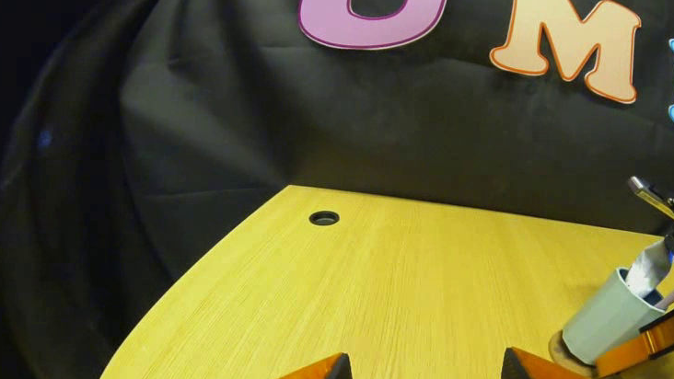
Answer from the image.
The estimated depth of point (234, 314) from the camera is 30.5 centimeters.
Looking at point (255, 166) and point (343, 296), what sits nearer the lens is point (343, 296).
Along the camera's viewing axis, point (462, 287) is 34.3 centimeters out.
The distance from the camera to point (327, 378) is 10.6 centimeters.
